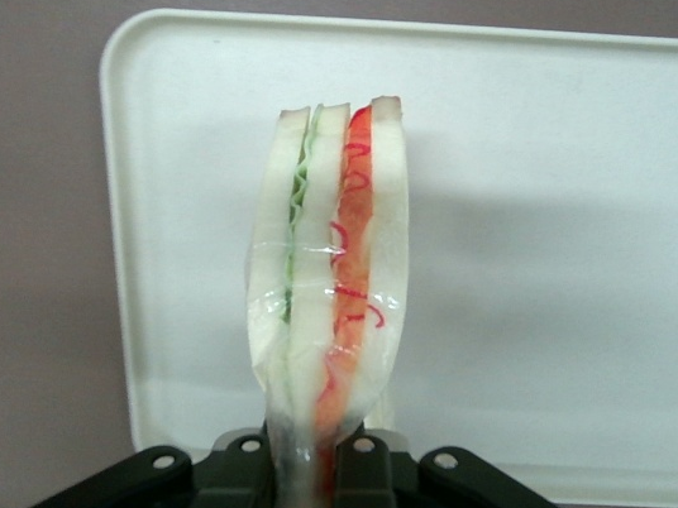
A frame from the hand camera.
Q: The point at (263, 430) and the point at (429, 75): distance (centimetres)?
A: 18.5 centimetres
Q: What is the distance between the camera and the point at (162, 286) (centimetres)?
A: 27.8 centimetres
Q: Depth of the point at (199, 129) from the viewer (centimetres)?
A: 25.3 centimetres
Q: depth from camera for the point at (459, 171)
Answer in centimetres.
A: 25.1 centimetres
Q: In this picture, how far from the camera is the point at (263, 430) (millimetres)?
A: 127 millimetres
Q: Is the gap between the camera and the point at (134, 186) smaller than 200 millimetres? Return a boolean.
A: False
